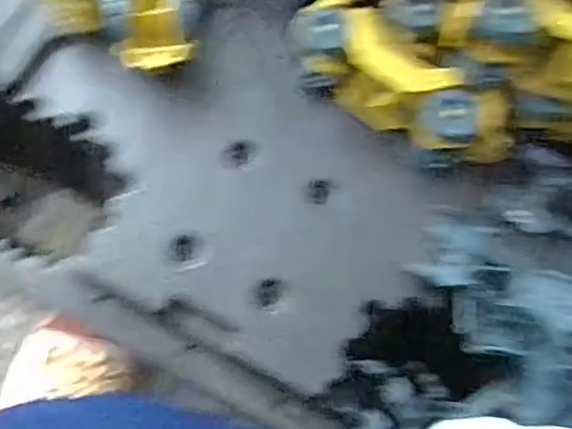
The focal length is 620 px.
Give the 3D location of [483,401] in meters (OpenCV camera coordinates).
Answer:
(0.135, 0.129, 0.446)

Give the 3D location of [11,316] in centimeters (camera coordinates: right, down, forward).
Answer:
(-25.4, 9.3, 55.3)

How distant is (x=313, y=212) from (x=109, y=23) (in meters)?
0.214

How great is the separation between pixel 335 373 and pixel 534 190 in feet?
0.653

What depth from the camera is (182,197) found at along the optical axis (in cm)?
46.7

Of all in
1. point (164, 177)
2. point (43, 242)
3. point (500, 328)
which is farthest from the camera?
point (43, 242)

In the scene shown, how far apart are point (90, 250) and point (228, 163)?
0.126 meters

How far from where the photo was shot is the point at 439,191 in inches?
19.63

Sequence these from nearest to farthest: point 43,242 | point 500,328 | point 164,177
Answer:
point 500,328 < point 164,177 < point 43,242

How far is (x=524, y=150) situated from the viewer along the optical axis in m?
0.473

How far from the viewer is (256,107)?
50.2cm

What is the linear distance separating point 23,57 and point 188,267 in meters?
0.231

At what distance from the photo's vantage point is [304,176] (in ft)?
1.619

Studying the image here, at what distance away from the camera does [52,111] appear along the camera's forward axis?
0.500 meters

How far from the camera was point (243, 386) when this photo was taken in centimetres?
46.1

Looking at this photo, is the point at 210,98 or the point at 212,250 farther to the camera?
the point at 210,98

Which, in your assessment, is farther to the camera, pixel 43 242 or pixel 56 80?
pixel 43 242

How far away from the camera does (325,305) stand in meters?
0.455

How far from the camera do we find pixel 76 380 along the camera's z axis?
485 mm

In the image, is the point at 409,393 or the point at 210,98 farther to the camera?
the point at 210,98

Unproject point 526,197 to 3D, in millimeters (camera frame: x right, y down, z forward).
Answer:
(176, -14, 471)

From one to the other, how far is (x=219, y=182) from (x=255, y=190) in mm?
29

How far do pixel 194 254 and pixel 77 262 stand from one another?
0.095 metres
